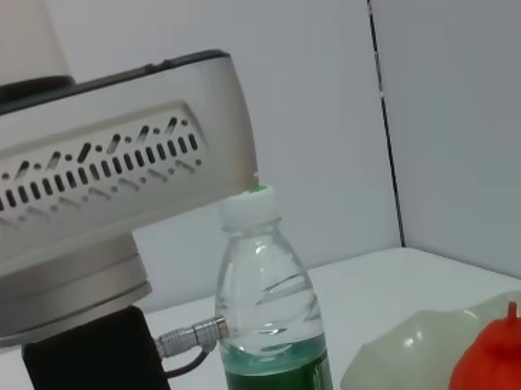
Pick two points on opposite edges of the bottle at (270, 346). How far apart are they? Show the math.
True span ≈ 5.7 cm
Endpoints: (223, 355), (323, 337)
Span in the image = √((323 − 223)² + (355 − 337)²) = 102 px
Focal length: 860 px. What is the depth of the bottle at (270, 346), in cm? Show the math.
Distance = focal length × true span / span in the image = 860 × 5.7 / 102 = 48.1 cm
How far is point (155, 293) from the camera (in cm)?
92.1
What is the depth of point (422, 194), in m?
0.968
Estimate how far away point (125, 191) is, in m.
0.259
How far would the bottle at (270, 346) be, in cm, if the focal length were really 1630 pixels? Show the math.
Distance = focal length × true span / span in the image = 1630 × 5.7 / 102 = 91.1 cm
